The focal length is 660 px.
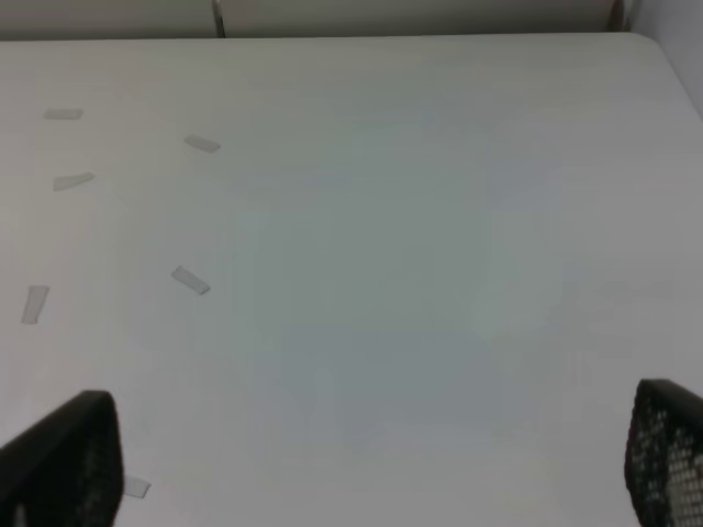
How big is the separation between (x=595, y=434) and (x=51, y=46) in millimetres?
639

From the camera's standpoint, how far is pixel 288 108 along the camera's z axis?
24.31 inches

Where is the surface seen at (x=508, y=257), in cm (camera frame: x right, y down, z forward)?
(11.7, -0.7, 48.8)

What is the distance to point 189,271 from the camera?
48.1 centimetres

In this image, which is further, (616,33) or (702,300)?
(616,33)

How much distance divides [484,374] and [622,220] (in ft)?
0.60

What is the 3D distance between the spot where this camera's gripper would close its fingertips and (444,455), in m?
0.28

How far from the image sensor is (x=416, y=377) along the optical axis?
42.1cm

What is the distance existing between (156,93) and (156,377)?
1.059ft

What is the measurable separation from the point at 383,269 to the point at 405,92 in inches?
8.84

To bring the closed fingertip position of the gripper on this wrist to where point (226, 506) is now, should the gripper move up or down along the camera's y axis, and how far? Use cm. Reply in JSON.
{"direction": "down", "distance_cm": 10.2}

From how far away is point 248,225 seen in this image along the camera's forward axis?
1.684 feet

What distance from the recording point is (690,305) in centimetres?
45.5

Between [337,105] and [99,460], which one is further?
[337,105]

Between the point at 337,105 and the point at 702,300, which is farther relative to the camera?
the point at 337,105

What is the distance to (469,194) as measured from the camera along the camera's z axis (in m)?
0.53

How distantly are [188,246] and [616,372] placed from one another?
31.1 cm

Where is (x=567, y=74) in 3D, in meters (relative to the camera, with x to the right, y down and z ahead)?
(0.210, -0.186, 0.643)

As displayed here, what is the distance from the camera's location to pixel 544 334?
1.447 ft

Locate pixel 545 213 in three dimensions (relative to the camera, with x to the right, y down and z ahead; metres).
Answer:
(0.153, -0.042, 0.518)

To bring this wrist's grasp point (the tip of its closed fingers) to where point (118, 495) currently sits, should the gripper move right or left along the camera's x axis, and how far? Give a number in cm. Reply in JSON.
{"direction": "left", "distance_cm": 4.6}

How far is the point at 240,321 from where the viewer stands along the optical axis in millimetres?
454

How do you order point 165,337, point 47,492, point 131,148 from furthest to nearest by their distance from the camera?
point 131,148
point 165,337
point 47,492

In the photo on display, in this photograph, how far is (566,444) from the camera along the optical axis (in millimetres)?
389

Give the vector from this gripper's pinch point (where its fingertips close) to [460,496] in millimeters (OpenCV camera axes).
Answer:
(57, 97, 250)

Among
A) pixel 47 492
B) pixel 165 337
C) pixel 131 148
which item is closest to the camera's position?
pixel 47 492

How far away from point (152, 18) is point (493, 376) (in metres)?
0.53
